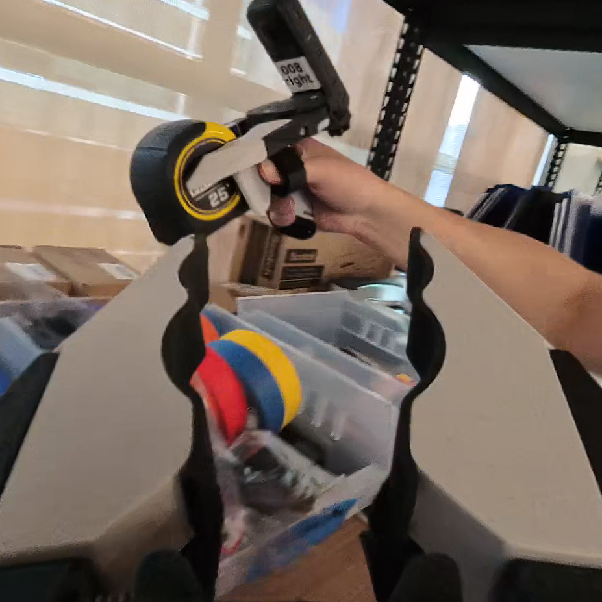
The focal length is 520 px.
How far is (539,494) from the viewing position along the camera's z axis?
68 millimetres

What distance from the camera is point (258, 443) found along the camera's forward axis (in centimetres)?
28.5

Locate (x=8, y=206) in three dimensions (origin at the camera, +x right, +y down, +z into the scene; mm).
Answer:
(-400, -131, 721)

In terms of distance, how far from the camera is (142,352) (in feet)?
0.305

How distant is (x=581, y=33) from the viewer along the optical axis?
882 mm

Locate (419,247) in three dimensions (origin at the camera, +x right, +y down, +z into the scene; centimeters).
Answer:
(2.8, -1.3, 12.3)

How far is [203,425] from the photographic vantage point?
0.080 metres

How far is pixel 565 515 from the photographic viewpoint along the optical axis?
66 millimetres

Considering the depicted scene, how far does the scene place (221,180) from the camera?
37.9 centimetres

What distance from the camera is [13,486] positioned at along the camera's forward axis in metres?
0.071

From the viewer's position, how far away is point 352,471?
1.465ft

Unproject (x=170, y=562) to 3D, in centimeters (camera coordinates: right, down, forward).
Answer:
(-1.5, 3.0, 6.2)
